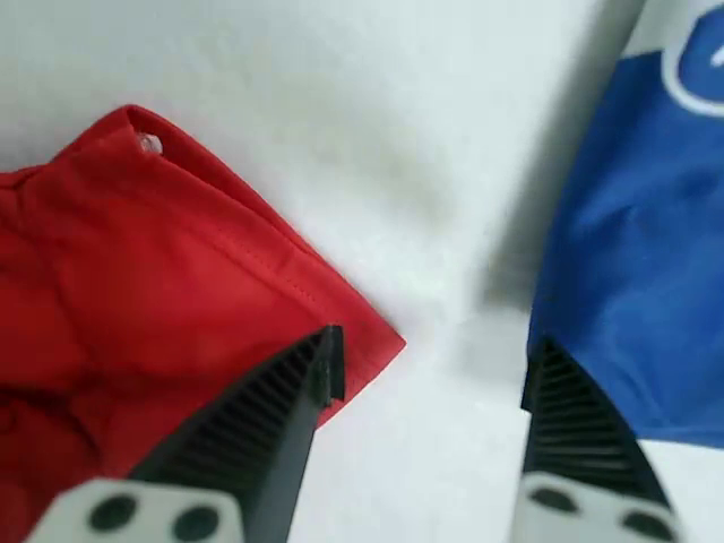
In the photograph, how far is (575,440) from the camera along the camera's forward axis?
3.58 inches

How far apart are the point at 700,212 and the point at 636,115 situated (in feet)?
0.088

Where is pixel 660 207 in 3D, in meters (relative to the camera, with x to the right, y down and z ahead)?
(0.066, -0.015, 0.117)

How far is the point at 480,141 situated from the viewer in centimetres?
13.4

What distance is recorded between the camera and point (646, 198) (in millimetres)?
117

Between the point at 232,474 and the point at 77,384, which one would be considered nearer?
the point at 232,474

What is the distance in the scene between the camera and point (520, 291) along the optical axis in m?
0.155

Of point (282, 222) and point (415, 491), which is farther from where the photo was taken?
point (415, 491)

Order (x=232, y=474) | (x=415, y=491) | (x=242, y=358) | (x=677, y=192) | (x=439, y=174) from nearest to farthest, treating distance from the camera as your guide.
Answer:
(x=232, y=474) < (x=677, y=192) < (x=439, y=174) < (x=242, y=358) < (x=415, y=491)

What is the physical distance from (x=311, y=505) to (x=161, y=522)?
14.7 centimetres

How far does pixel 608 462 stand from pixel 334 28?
0.359ft

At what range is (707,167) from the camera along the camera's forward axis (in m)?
0.113

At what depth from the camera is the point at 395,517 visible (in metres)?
0.206

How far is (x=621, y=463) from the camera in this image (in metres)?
0.085

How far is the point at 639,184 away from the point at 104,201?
13.9cm

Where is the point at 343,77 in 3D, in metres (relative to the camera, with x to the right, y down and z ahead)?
(-0.007, -0.049, 0.128)

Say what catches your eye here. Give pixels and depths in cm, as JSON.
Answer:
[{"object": "blue shirt", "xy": [635, 248], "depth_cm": 12.0}]

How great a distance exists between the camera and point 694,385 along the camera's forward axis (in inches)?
5.09
